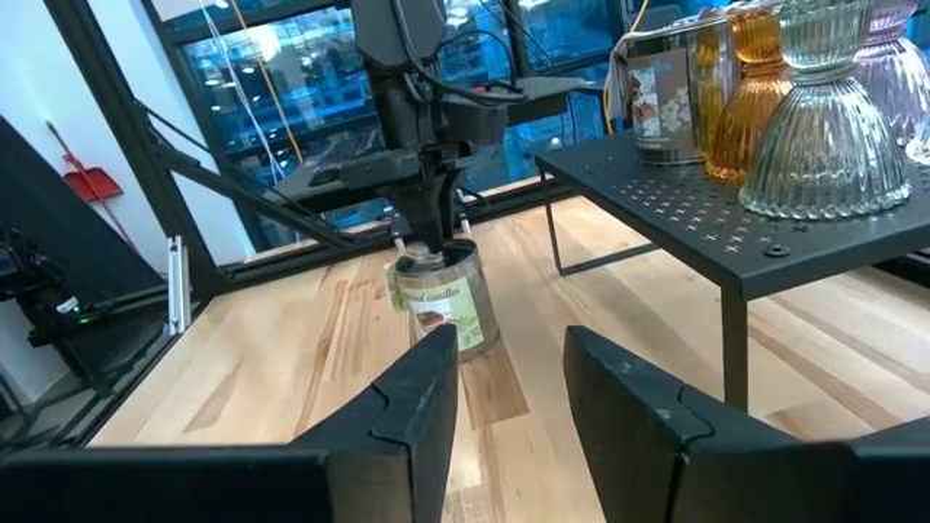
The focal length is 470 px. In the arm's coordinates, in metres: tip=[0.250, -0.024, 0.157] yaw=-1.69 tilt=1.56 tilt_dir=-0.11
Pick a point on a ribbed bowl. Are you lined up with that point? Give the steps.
Ribbed bowl: at (829, 164)
Going straight down, the gripper lands: below the picture
Error right in the picture ~ 0.145 m
Error up in the picture ~ 0.111 m
Picture right, in the arm's axes = (cos(yaw), sin(yaw)) = (cos(-1.69), sin(-1.69)) = (-0.119, -0.993)
Picture up, in the arm's axes = (-sin(yaw), cos(yaw)) = (0.993, -0.119)
Move = error right * picture right + error up * picture up = 0.145 * (-0.119, -0.993) + 0.111 * (0.993, -0.119) = (0.093, -0.157) m
Target = tip + move = (0.250, -0.024) + (0.093, -0.157) = (0.343, -0.181) m
Distance to move = sqrt(0.093**2 + (-0.157)**2) = 0.182 m
Lined up (within 0.02 m)? 0.182 >= 0.02, so no
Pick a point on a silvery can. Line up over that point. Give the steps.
Silvery can: at (679, 67)
Going straight down, the gripper lands: below the picture
Error right in the picture ~ 0.133 m
Error up in the picture ~ 0.233 m
Picture right, in the arm's axes = (cos(yaw), sin(yaw)) = (cos(-1.69), sin(-1.69)) = (-0.119, -0.993)
Picture up, in the arm's axes = (-sin(yaw), cos(yaw)) = (0.993, -0.119)
Move = error right * picture right + error up * picture up = 0.133 * (-0.119, -0.993) + 0.233 * (0.993, -0.119) = (0.216, -0.160) m
Target = tip + move = (0.250, -0.024) + (0.216, -0.160) = (0.466, -0.184) m
Distance to move = sqrt(0.216**2 + (-0.160)**2) = 0.269 m
Lined up to begin with (within 0.02 m)? 0.269 >= 0.02, so no
